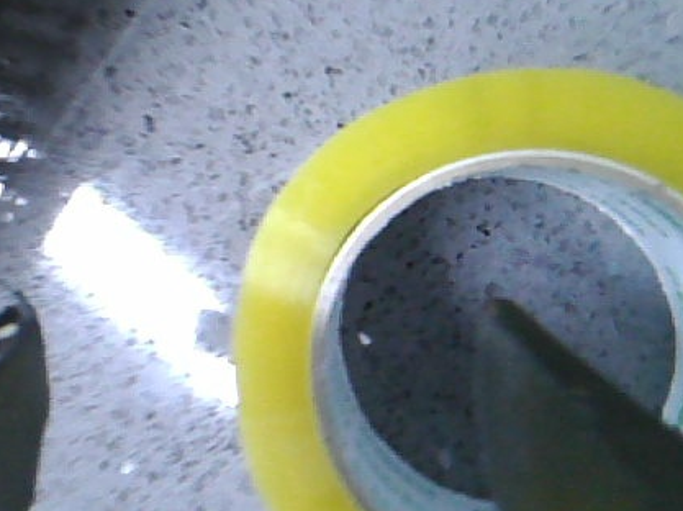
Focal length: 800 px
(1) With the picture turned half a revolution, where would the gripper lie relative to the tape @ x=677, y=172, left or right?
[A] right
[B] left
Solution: [A] right
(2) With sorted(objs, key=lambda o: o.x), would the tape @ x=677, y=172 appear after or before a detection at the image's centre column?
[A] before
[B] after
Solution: [B] after
